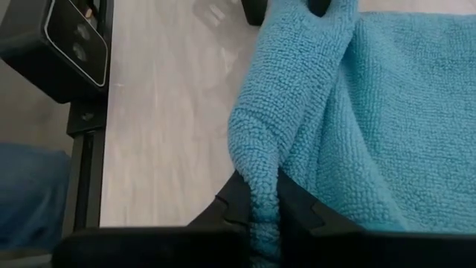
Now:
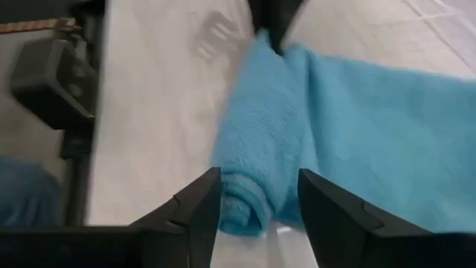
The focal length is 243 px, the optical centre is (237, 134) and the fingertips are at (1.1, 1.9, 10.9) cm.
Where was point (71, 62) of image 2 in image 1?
[70, 21]
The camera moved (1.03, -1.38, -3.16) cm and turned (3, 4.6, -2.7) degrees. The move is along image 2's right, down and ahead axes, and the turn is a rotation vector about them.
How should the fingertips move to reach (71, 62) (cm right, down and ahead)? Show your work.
Match in image 1: (70, 21)
Lens distortion: small
With the camera's turn undone = (70, 21) rotated by (-3, -4.6, 2.7) degrees = (50, 22)
Disparity in y = 22 - 62 = -40 px
Pixels from centre = 22 - 134 = -112 px
Depth = (focal length · move down - pixels from centre · move ahead) / disparity = (243 · (-1.38) - (-112) · (-3.16)) / (-40) = (-335.34 - 353.92) / (-40) = -689.26 / (-40) = 17.2 cm
Right of the camera ≈ -12.0 cm
Down from the camera ≈ -5.2 cm
Offset = (right, down, depth) - fingertips = (-12.0, -5.2, 17.2) - (1.1, 1.9, 10.9) = (-13.1, -7.1, 6.3) cm
Between the fingers? no
